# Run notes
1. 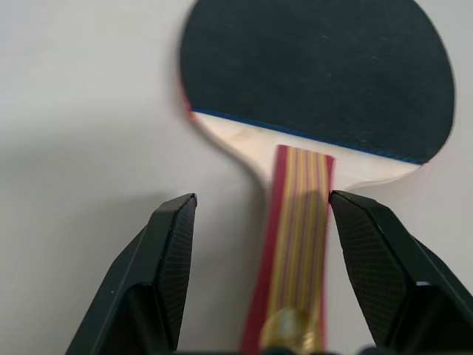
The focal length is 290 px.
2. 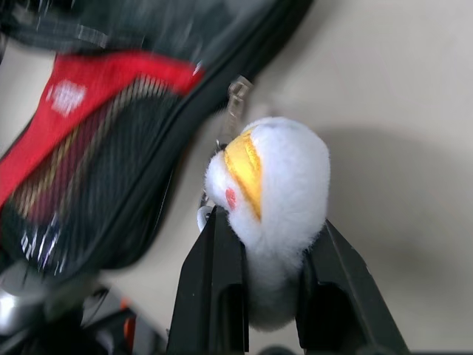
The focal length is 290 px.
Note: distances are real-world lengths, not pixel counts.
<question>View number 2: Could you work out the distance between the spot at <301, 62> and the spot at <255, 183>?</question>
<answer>10.5cm</answer>
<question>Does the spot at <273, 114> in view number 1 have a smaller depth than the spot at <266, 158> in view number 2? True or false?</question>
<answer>false</answer>
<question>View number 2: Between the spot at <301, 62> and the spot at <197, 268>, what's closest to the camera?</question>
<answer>the spot at <197, 268></answer>
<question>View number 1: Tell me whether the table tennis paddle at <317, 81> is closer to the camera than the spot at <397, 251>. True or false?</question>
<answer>false</answer>
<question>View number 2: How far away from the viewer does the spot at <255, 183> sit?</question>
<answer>6.6cm</answer>
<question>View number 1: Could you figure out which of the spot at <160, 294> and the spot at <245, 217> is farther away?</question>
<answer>the spot at <245, 217></answer>
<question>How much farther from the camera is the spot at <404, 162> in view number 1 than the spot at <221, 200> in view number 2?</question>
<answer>5.9cm</answer>
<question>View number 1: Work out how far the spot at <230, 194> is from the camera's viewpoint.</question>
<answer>12.9cm</answer>
